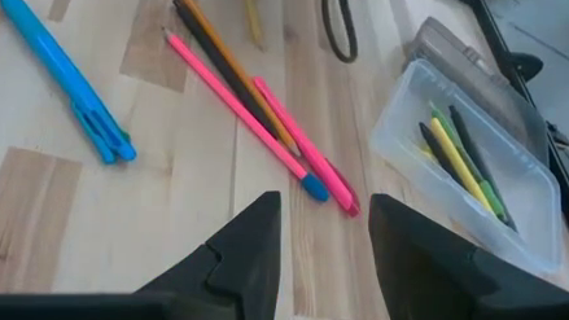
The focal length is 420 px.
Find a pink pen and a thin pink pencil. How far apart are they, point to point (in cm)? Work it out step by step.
Pink pen: pixel (342, 192), depth ≈ 32.7 cm
Thin pink pencil: pixel (314, 187), depth ≈ 31.6 cm
Offset across the image ≈ 2.3 cm
Depth offset = 32.7 - 31.6 = 1.1 cm
Distance = √(offset across the image² + depth offset²) = √(2.3² + 1.1²) = 2.5 cm
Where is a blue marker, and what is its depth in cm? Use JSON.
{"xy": [112, 141], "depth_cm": 24.9}
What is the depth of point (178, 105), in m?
0.300
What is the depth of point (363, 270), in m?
0.310
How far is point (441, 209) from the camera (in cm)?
39.3
